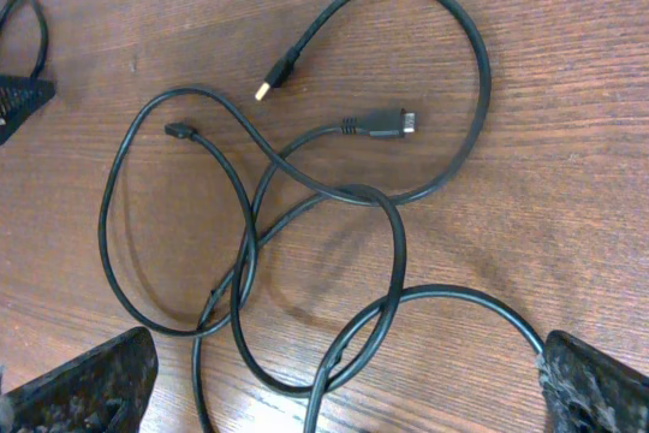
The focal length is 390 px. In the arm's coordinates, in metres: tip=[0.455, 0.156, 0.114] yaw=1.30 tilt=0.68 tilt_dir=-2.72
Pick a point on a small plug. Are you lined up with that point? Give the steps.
Small plug: pixel (178, 130)
Where the gripper would land, going straight down: (451, 302)
Offset right in the image ≈ -0.204 m
Offset up in the image ≈ 0.114 m
Image right, in the arm's axes = (cos(yaw), sin(yaw)) = (cos(1.30), sin(1.30)) = (0.267, 0.964)
Image up, in the arm's axes = (-sin(yaw), cos(yaw)) = (-0.964, 0.267)
Move = offset right × image right + offset up × image up = -0.204 × (0.267, 0.964) + 0.114 × (-0.964, 0.267) = (-0.164, -0.166) m
Target = tip + move = (0.455, 0.156) + (-0.164, -0.166) = (0.291, -0.010) m
Distance to move = √((-0.164)² + (-0.166)²) = 0.233 m
Lined up (within 0.02 m)? 0.233 ≥ 0.02, so no
